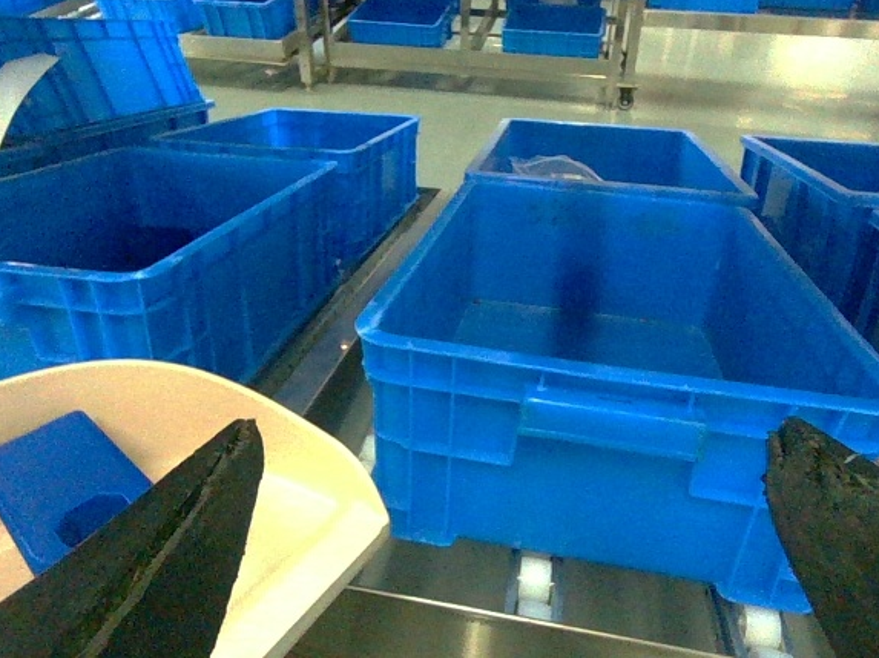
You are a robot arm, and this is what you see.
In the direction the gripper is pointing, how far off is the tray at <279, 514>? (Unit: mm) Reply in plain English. Around 117 mm forward.
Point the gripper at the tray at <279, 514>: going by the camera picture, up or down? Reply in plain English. Go down.
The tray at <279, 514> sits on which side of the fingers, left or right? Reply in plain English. Left!
